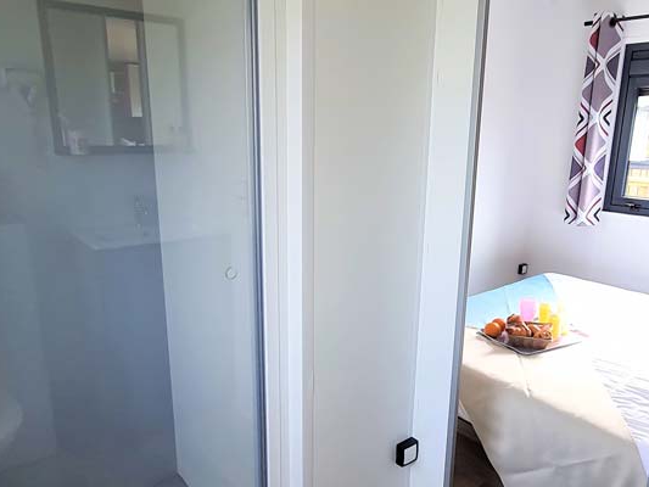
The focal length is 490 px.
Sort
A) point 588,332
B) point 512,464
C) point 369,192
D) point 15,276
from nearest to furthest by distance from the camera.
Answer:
1. point 15,276
2. point 369,192
3. point 512,464
4. point 588,332

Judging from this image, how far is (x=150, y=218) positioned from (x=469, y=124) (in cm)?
93

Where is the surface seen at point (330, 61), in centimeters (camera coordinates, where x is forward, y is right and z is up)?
(124, 2, 46)

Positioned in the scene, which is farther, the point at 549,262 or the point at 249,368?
the point at 549,262

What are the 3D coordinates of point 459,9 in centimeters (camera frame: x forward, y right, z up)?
(136, 38, 65)

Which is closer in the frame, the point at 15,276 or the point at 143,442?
the point at 15,276

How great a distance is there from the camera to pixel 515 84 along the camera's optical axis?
351cm

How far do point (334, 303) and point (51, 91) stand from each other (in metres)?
0.88

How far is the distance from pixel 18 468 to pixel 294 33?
1.29 metres

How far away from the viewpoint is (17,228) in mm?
1170

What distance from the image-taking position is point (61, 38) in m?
1.18

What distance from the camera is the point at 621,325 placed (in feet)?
7.40

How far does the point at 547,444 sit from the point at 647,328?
0.97 m

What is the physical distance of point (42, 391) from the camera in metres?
1.29

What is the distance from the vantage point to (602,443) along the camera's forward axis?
154 centimetres

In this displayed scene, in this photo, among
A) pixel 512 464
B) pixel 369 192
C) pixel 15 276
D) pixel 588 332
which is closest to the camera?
pixel 15 276

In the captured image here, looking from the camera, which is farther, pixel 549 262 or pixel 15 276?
pixel 549 262

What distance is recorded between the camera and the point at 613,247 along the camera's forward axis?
11.4 ft

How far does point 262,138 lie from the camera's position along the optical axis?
4.36 feet

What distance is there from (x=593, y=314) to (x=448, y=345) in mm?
1242

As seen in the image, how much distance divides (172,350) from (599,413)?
139 centimetres

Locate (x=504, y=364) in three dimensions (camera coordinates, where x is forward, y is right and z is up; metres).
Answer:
(1.89, 0.70, -0.47)

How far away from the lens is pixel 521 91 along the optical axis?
357cm
